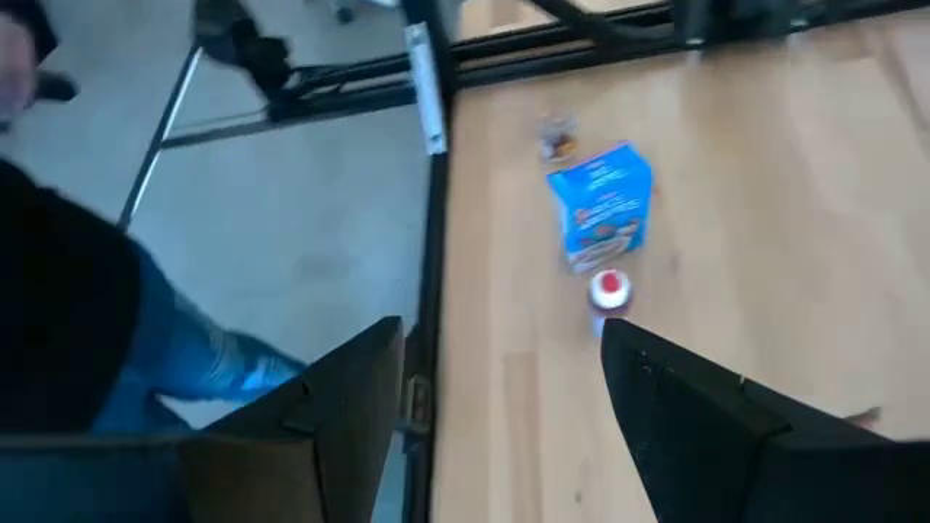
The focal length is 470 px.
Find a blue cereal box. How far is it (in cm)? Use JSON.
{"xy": [602, 188], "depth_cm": 37.7}
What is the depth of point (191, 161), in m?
2.08
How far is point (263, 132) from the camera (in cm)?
204.3
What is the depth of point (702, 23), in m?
0.55
